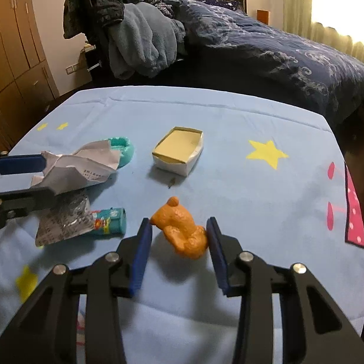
1. Give me the depth of the small teal tube at [109, 221]. Round it.
Maybe 0.14m.
2. How wide must the gripper open to fit around the small open paper box at [179, 150]? Round it.
Best guess: 0.04m.
3. How far does the camera sit from the small open paper box at [179, 150]? Round it.
The small open paper box at [179, 150] sits about 0.17m away.
